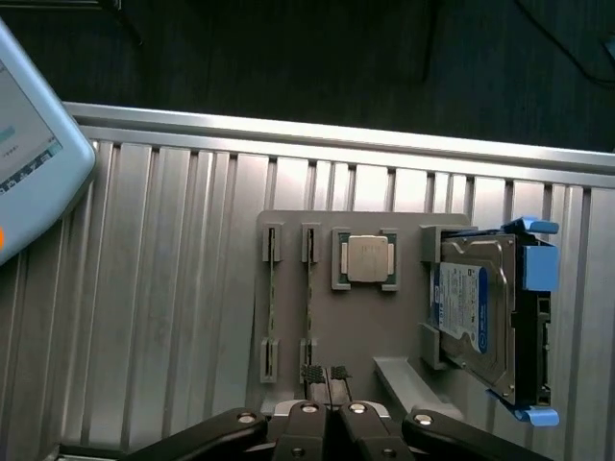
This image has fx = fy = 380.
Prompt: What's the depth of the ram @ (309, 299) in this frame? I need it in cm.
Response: 36.2 centimetres from the camera.

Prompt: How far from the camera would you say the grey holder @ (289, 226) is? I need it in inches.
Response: Around 14.6 inches.

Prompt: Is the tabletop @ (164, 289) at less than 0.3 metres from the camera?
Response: No.

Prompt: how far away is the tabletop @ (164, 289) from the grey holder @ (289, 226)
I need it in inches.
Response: Roughly 5.5 inches in a straight line.

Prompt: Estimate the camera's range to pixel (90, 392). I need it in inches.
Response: About 14.7 inches.

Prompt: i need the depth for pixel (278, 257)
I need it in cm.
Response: The camera is 34.9 centimetres from pixel (278, 257).

